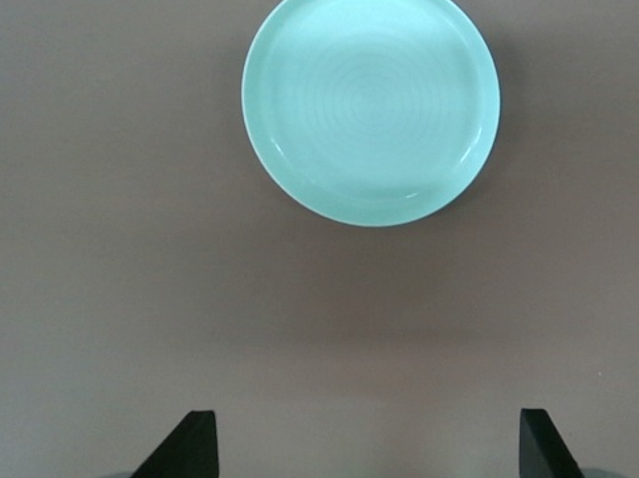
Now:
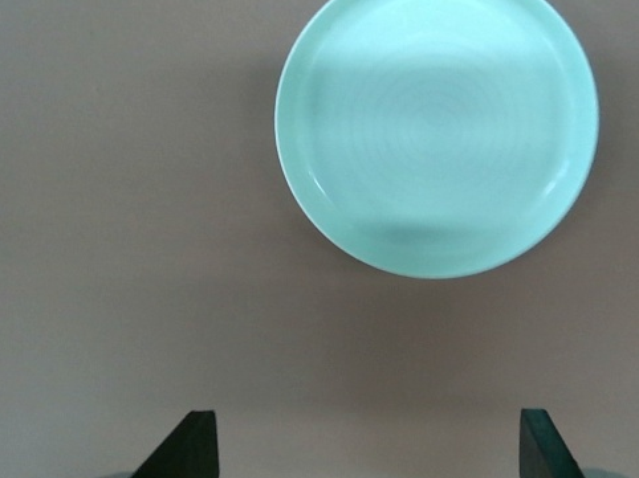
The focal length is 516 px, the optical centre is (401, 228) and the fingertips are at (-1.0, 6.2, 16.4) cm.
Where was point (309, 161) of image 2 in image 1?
[272, 133]
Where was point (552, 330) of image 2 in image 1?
[484, 266]
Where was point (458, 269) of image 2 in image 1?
[401, 217]
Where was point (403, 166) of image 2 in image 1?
[350, 135]
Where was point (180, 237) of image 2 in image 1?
[171, 203]
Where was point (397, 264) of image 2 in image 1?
[351, 216]
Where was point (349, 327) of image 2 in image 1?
[317, 272]
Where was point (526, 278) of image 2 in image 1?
[459, 223]
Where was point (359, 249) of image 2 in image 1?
[320, 205]
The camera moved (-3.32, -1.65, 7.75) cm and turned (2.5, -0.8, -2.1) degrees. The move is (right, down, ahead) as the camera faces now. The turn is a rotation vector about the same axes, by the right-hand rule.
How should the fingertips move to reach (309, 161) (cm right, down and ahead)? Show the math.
Match in image 1: (272, 133)
Lens distortion: small
Without the rotation = (272, 133) rotated by (-2.5, 0.8, 2.1) degrees = (284, 152)
Parallax in x = 284 - 309 = -25 px
Pixels from centre = 284 - 401 = -117 px
Depth = (focal length * move right - pixels from centre * move ahead) / parallax = (516 * (-3.32) - (-117) * 7.75) / (-25) = (-1713.12 - (-906.75)) / (-25) = -806.37 / (-25) = 32.3 cm
Right of the camera = (x - centre x) * depth / focal length = (309 - 401) * 32.3 / 516 = -5.8 cm
Down from the camera = (y - centre y) * depth / focal length = (161 - 228) * 32.3 / 516 = -4.2 cm
From the fingertips = (right, down, depth) - fingertips = (-5.8, -4.2, 32.3) - (-1.0, 6.2, 16.4) = (-4.8, -10.4, 15.9) cm
If I closed now, would that point be between the fingertips? no
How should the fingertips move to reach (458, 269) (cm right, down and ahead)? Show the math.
Match in image 1: (401, 217)
Lens distortion: small
Without the rotation = (401, 217) rotated by (-2.5, 0.8, 2.1) degrees = (408, 240)
Parallax in x = 408 - 458 = -50 px
Pixels from centre = 408 - 401 = 7 px
Depth = (focal length * move right - pixels from centre * move ahead) / parallax = (516 * (-3.32) - 7 * 7.75) / (-50) = (-1713.12 - 54.25) / (-50) = -1767.37 / (-50) = 35.3 cm
Right of the camera = (x - centre x) * depth / focal length = (458 - 401) * 35.3 / 516 = 3.9 cm
Down from the camera = (y - centre y) * depth / focal length = (269 - 228) * 35.3 / 516 = 2.8 cm
From the fingertips = (right, down, depth) - fingertips = (3.9, 2.8, 35.3) - (-1.0, 6.2, 16.4) = (4.9, -3.4, 18.9) cm
If I closed now, would that point be between the fingertips? no
